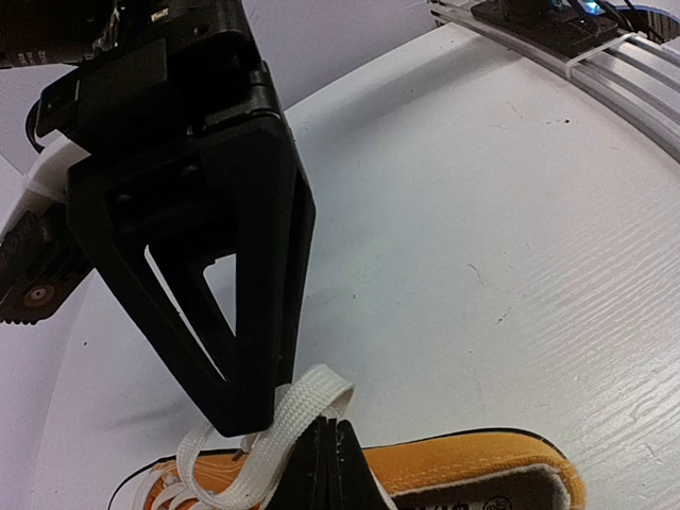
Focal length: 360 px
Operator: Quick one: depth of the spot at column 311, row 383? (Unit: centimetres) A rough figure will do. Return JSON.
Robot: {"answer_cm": 10}
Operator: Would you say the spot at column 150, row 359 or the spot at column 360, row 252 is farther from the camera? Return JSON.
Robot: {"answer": "spot at column 150, row 359"}
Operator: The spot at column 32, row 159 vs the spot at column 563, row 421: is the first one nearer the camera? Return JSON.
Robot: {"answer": false}
